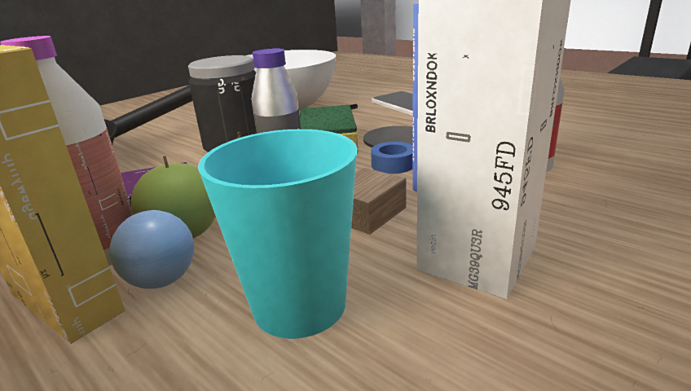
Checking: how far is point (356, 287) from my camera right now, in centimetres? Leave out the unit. 32.0
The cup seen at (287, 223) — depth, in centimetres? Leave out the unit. 23.1
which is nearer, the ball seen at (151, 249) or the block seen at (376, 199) ball
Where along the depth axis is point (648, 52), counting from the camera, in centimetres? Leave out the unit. 192.3
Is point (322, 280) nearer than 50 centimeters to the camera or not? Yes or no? Yes.
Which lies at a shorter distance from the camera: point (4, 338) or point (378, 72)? point (4, 338)
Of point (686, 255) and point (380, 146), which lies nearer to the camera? point (686, 255)
